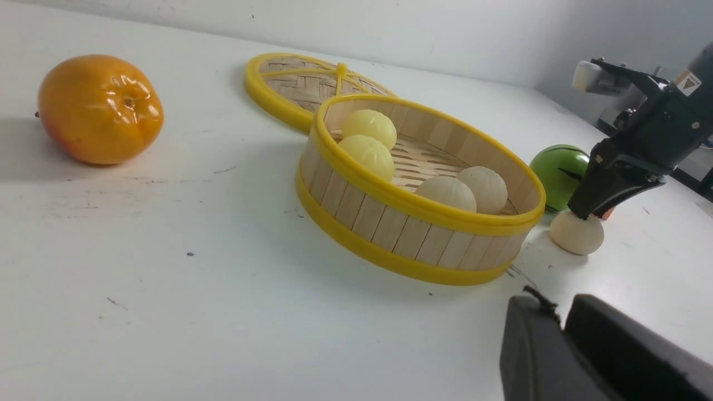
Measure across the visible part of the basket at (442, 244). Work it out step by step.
True size ≈ 19.7 cm
Edge pixels: (306, 144), (524, 238)
Apparent size = √((524 - 306)² + (238 - 144)²) = 237 px
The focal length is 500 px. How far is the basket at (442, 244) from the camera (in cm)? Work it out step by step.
Depth = focal length × true size / apparent size = 500 × 19.7 / 237 = 41.6 cm
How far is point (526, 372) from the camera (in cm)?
9.3
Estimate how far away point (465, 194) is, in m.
0.405
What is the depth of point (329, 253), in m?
0.386
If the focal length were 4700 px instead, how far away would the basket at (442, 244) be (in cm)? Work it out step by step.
Depth = focal length × true size / apparent size = 4700 × 19.7 / 237 = 390.7 cm
